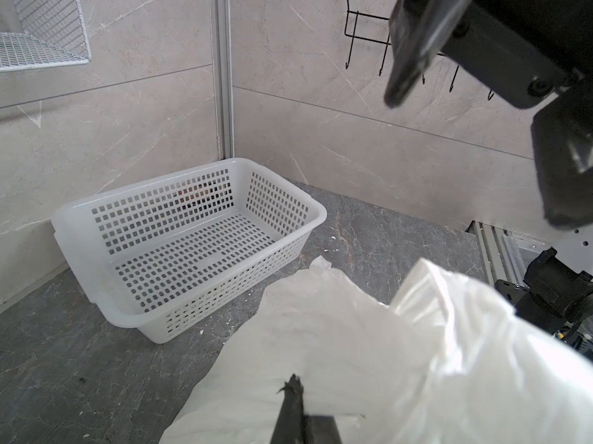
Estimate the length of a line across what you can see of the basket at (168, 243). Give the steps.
Real size: about 35.1 cm
Edge pixels: (85, 292), (272, 172)
Size in the image = sqrt((272 - 85)^2 + (292 - 172)^2) = 222 px
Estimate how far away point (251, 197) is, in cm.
59.4
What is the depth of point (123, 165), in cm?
54.2
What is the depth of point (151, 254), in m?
0.502
